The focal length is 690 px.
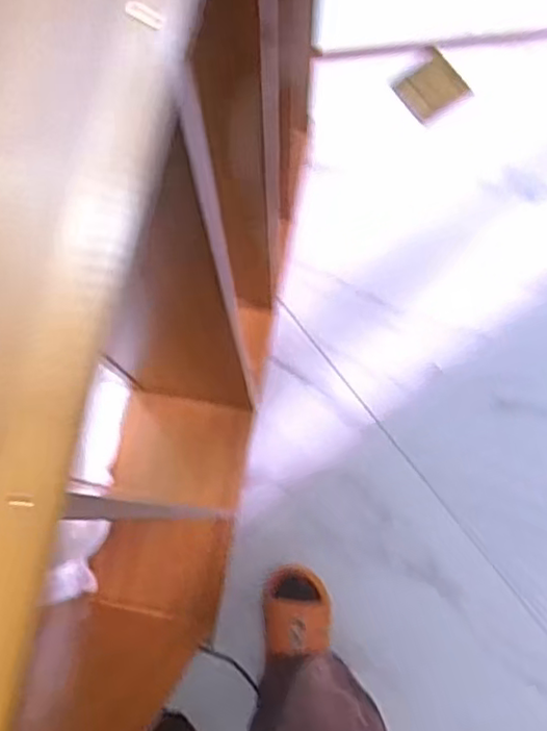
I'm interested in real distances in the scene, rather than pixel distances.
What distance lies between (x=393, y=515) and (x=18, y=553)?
1.04 metres

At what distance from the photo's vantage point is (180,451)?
1.19 m

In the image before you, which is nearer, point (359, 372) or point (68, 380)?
point (68, 380)

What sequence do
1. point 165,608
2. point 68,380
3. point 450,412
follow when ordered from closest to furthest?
point 68,380
point 165,608
point 450,412

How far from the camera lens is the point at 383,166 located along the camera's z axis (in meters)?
1.28

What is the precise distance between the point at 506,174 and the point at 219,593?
0.92 m

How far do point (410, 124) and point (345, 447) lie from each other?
0.62m

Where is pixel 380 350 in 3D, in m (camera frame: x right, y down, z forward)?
(0.196, -0.028, 1.261)

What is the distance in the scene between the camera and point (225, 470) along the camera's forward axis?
1.19 meters

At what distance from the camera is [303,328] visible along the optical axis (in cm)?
124.5

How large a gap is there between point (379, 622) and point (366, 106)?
920 millimetres

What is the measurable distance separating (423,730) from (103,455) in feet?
2.28

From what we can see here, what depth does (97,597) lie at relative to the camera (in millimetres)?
1096

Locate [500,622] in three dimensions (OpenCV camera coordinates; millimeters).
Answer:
(377, 425, 1150)

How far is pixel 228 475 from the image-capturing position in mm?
1184

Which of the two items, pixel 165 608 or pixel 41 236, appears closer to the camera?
pixel 41 236

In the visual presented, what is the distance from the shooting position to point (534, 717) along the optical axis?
43.44 inches

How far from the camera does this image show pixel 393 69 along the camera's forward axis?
50.25 inches

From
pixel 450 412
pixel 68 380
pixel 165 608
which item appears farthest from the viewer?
pixel 450 412

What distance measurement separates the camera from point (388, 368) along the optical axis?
49.42 inches

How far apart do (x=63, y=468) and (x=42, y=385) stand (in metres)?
0.03

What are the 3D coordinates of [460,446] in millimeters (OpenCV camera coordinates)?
(333, 144, 1231)

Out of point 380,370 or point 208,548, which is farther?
point 380,370
